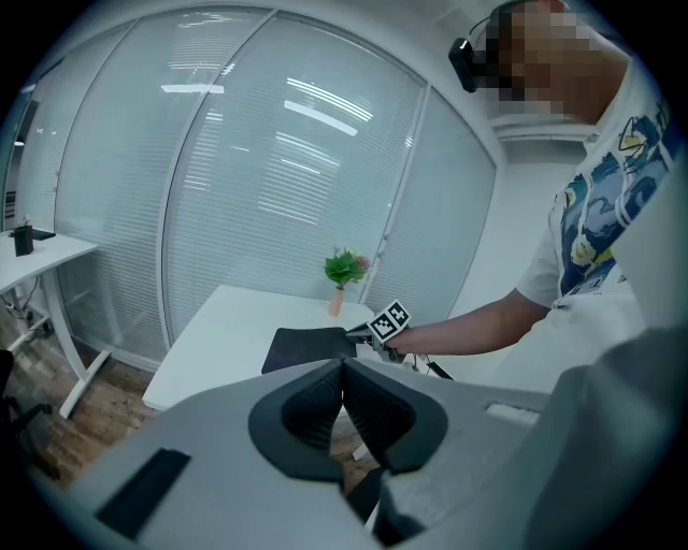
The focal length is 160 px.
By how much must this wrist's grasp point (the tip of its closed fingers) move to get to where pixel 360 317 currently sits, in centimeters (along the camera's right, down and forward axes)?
(7.8, 17.1, 71.8)

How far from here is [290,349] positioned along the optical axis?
0.454 meters

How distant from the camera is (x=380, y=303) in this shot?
108.5 cm

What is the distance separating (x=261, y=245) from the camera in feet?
2.340

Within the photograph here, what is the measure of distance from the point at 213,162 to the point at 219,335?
0.718 m

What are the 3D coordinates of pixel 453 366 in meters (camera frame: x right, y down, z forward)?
(1.231, 1.046, 1.484)

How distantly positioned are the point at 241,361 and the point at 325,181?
2.628 ft

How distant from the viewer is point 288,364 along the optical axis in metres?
0.393

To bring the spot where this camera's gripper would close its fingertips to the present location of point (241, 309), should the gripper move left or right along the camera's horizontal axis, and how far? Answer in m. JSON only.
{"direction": "left", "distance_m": 0.404}

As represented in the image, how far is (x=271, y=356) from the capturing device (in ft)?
1.317

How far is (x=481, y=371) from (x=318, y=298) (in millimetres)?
1846

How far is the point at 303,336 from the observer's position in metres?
0.532

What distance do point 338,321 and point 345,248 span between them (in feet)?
1.285

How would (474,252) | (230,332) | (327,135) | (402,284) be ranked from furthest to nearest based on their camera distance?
(474,252) > (402,284) > (327,135) > (230,332)

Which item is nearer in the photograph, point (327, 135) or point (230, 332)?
point (230, 332)

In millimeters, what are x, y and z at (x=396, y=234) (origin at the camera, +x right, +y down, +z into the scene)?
(323, -249, 967)

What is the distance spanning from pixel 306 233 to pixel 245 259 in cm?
32.3

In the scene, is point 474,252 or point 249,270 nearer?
point 249,270

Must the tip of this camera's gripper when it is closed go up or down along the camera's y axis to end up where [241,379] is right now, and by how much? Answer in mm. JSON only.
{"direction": "down", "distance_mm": 190}

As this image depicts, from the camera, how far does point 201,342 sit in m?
0.340

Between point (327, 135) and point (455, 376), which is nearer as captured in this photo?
point (327, 135)

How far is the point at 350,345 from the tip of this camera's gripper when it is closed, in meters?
0.437

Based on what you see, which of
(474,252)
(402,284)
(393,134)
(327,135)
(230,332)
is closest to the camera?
(230,332)

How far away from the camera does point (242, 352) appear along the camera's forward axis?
0.374 m

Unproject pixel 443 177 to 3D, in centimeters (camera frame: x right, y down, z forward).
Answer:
(72.2, -70.7, 96.9)

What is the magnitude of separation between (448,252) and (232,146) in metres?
1.564

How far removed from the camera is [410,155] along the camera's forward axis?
2.693 feet
